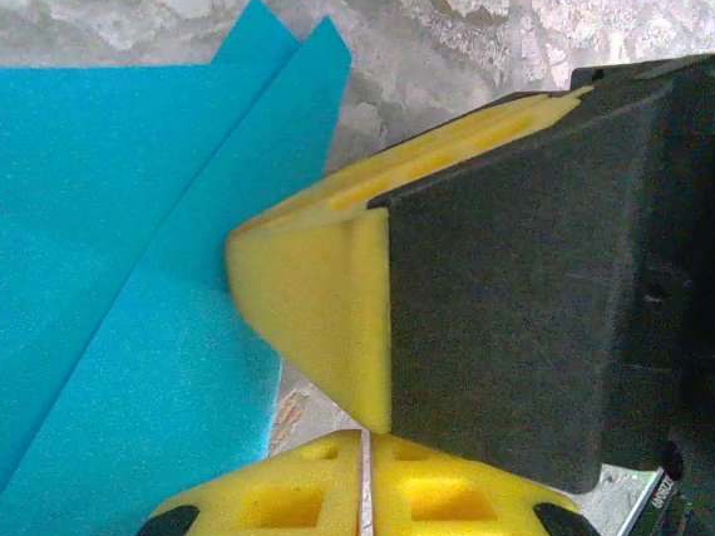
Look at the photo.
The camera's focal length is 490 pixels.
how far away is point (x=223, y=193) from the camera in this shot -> Maybe 0.092 meters.
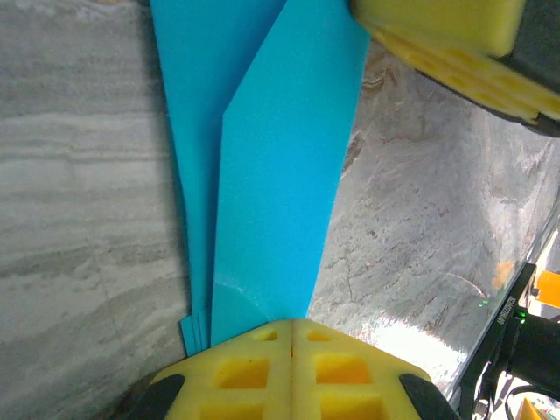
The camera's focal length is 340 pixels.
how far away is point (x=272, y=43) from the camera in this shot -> Maybe 0.071 meters.
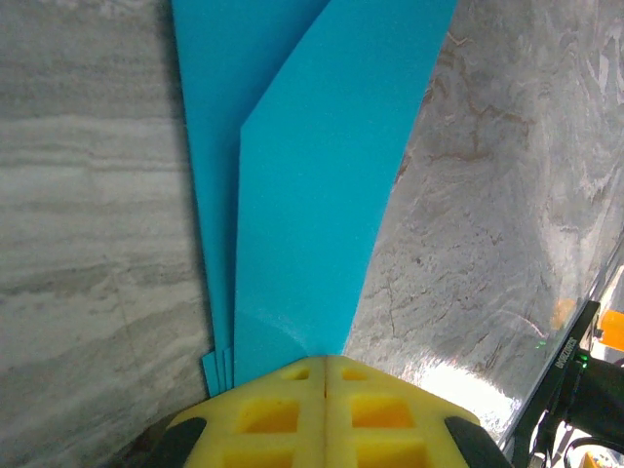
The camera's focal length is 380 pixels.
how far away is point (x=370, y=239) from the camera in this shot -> Maybe 0.095 meters.
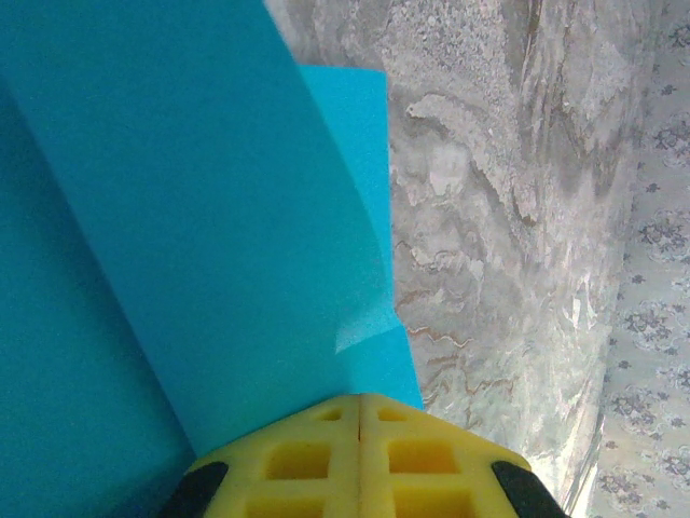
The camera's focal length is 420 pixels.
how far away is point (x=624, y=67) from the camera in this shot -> Maybe 0.317 meters.
